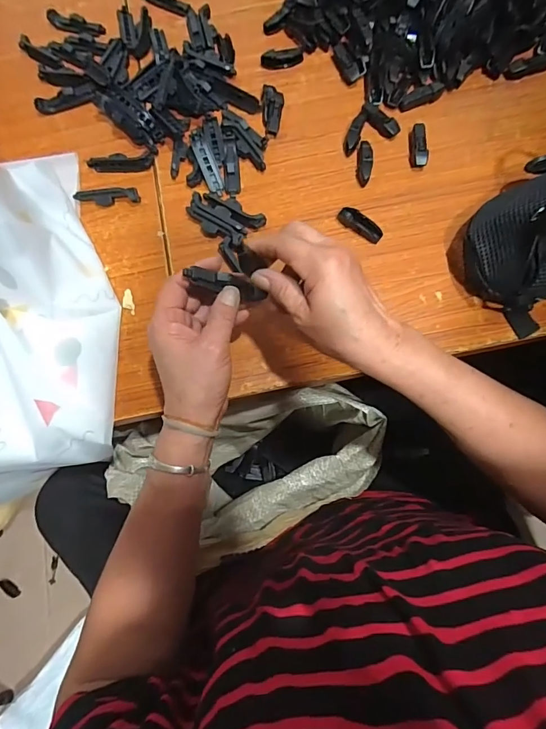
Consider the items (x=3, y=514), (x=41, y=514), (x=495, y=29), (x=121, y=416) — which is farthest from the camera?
(x=3, y=514)

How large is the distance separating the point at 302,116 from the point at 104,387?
1.285 ft

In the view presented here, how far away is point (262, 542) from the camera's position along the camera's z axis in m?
0.468

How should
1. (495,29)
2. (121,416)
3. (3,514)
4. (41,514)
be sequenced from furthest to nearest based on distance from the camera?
(3,514)
(41,514)
(495,29)
(121,416)

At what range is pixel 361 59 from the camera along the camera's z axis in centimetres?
48.5

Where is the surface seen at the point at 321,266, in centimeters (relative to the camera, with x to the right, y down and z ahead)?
(3.4, -7.0, 28.6)

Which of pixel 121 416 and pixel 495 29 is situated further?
pixel 495 29

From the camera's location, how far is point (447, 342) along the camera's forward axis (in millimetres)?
414

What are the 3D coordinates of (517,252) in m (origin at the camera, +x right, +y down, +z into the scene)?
(0.227, -0.105, 0.374)

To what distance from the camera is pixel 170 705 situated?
10.37 inches

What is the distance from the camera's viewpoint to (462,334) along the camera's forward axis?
1.367 ft

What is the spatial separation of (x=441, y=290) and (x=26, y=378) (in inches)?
17.38

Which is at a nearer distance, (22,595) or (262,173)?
(262,173)

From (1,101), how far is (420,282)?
1.845 ft

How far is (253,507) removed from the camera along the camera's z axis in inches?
18.57

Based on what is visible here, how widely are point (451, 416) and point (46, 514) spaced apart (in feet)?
1.782

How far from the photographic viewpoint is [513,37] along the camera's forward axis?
0.470 meters

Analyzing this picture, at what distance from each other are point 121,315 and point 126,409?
100mm

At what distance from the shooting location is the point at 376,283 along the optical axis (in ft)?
1.429

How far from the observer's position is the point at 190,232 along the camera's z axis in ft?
1.493

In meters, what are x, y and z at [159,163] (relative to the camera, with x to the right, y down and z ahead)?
(-0.135, -0.238, 0.475)

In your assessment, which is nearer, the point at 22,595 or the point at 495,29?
the point at 495,29

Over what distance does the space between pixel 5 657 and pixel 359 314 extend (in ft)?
3.675
